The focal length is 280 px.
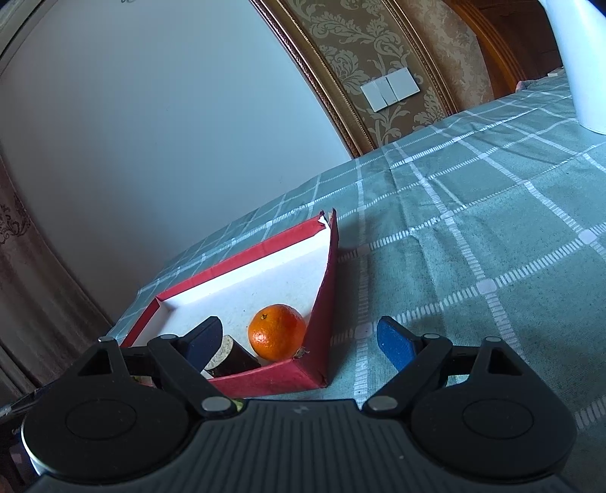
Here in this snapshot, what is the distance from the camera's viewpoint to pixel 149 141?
810 mm

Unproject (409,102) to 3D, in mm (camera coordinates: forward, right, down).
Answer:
(728, 333, -458)

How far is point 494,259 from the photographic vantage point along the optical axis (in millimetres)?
163

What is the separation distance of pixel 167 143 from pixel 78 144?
16.81 inches

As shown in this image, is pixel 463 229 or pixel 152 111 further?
pixel 152 111

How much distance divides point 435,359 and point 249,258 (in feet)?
0.975

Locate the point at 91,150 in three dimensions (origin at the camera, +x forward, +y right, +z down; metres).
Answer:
(0.803, -0.790, -0.387)

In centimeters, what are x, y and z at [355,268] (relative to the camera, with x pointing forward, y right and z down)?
(25.6, 5.1, 1.4)

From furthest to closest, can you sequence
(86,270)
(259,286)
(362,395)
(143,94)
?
1. (86,270)
2. (143,94)
3. (259,286)
4. (362,395)

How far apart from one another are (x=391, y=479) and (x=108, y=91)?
3.837ft

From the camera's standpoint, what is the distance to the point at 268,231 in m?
0.497

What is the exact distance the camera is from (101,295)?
1024mm

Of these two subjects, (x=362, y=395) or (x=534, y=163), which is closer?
(x=362, y=395)

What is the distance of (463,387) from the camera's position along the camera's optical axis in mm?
56

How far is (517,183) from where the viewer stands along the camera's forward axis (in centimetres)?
20.7

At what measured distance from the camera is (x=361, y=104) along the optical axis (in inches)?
28.74

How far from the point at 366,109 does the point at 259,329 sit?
0.755 m

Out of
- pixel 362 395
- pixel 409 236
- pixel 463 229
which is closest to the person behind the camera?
pixel 362 395

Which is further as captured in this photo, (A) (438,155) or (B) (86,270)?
(B) (86,270)

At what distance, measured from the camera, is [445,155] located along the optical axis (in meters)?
0.348

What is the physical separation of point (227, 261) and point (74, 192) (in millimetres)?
982

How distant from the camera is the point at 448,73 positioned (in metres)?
0.727

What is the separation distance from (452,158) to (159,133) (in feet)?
2.844
